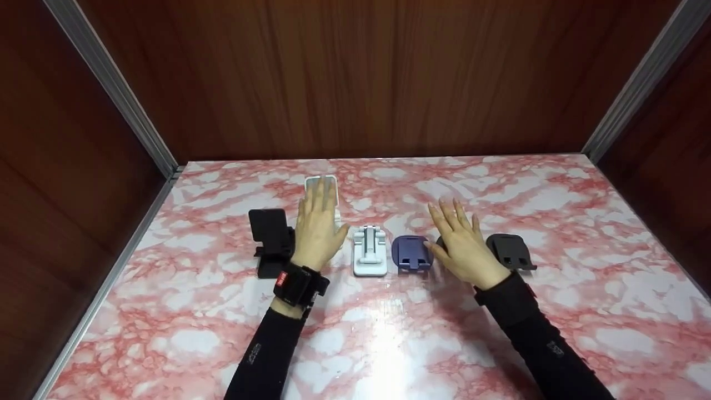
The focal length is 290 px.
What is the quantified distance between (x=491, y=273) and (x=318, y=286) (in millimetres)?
248

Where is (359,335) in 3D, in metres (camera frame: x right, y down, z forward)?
(0.017, 0.227, 0.499)

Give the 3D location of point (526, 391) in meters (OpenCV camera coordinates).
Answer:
(0.262, 0.280, 0.434)

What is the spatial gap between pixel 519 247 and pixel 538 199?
0.177 metres

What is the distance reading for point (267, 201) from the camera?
2.365 feet

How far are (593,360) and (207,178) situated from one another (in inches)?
34.91

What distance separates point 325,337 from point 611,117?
0.863m

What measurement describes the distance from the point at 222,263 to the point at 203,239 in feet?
0.277

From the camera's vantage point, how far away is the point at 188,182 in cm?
77.8

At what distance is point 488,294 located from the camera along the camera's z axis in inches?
15.90

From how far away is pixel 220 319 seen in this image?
0.527 meters

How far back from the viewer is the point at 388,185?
739 mm

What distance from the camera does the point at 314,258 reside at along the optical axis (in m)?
0.433

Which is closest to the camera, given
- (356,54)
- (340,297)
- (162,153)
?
(340,297)

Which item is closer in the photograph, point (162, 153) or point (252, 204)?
point (252, 204)

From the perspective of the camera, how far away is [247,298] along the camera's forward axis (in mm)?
552

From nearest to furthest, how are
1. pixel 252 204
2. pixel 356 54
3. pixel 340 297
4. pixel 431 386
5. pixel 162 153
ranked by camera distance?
pixel 431 386 → pixel 340 297 → pixel 356 54 → pixel 252 204 → pixel 162 153

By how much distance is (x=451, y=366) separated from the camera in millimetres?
461

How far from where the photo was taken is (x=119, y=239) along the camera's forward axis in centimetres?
71.4

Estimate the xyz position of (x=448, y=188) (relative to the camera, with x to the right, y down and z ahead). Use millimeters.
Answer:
(244, -34, 725)

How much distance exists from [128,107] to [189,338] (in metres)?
0.551

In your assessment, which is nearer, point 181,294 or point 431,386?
point 431,386
